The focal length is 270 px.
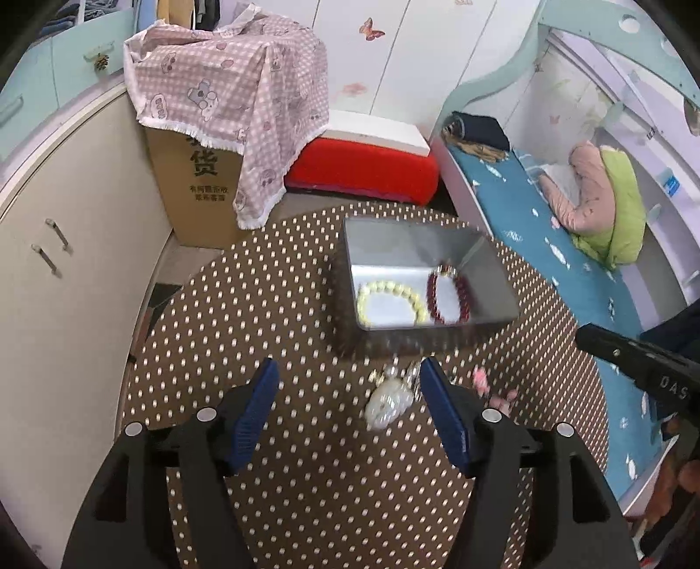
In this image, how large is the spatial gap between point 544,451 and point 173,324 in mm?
257

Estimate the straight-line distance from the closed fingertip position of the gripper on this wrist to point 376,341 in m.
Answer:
0.054

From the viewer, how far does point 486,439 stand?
0.064m

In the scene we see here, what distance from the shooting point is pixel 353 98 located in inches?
46.65

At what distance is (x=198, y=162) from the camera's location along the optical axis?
2.362 feet

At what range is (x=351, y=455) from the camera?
0.179 m

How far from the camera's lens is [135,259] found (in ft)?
2.432

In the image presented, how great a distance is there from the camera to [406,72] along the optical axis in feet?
3.419

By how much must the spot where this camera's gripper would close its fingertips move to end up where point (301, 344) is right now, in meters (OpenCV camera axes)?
(-0.041, 0.007, 0.087)

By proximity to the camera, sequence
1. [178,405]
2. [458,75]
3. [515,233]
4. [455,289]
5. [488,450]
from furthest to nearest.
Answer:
[458,75] > [515,233] > [455,289] > [178,405] > [488,450]

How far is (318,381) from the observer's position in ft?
0.671

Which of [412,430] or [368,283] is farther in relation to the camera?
[368,283]

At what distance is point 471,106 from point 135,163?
1.626 metres

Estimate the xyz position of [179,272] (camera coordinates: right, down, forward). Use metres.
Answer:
(-0.735, -0.091, 0.987)

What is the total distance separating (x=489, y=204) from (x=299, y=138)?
821mm

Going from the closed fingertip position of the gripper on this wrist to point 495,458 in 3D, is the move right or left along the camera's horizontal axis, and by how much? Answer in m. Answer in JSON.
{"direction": "right", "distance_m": 0.038}

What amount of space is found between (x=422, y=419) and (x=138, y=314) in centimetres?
107.7

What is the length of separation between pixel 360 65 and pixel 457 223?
1257 mm

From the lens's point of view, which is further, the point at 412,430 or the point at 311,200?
the point at 311,200

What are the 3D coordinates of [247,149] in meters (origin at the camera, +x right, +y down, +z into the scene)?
(-0.267, -0.370, 0.588)

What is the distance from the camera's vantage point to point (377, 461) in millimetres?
179

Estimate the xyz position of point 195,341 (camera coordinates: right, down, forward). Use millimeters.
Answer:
(-130, 40, 197)

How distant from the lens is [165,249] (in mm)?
980

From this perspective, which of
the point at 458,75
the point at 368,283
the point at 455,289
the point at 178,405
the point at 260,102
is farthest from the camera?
the point at 458,75

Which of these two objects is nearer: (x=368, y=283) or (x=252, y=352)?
(x=252, y=352)

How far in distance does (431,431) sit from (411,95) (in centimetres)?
155.7

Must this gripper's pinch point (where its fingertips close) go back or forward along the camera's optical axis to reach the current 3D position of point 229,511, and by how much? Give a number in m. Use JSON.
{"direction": "back", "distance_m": 0.090}
